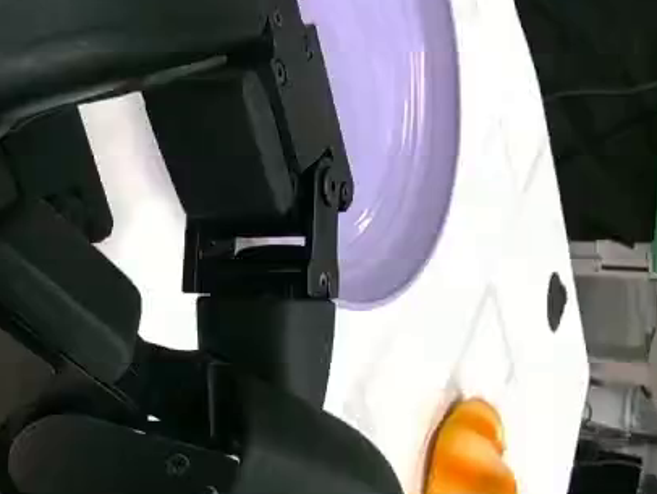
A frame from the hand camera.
Compared with the spot at pixel (x=46, y=464), is the spot at pixel (x=326, y=17) farther from the camera? (yes/no)
Answer:
Yes.
Compared with the spot at pixel (x=418, y=15), is the spot at pixel (x=449, y=438) farther from the camera? (yes/no)
Answer:
Yes.
Compared with the spot at pixel (x=363, y=201), is the spot at pixel (x=476, y=413) farther from the camera? (yes/no)
Answer:
Yes.
distance the spot at pixel (x=326, y=17) and the spot at pixel (x=46, y=464)
A rough figure will do. Reply in plain English.
Answer:
The direct distance between the spot at pixel (x=326, y=17) and the spot at pixel (x=46, y=464) works out to 23 centimetres.
What's the range from the camera to the spot at pixel (x=507, y=491)? A rough figure will do. Reply in plain English.
Answer:
Seen from the camera, the spot at pixel (x=507, y=491) lies at a depth of 39 centimetres.
Now find how far the spot at pixel (x=418, y=15) is from the spot at pixel (x=363, y=201). A rough figure will do. Reply in plain English.
Answer:
Measured in 3D, the distance from the spot at pixel (x=363, y=201) to the spot at pixel (x=418, y=15) is 11 centimetres.
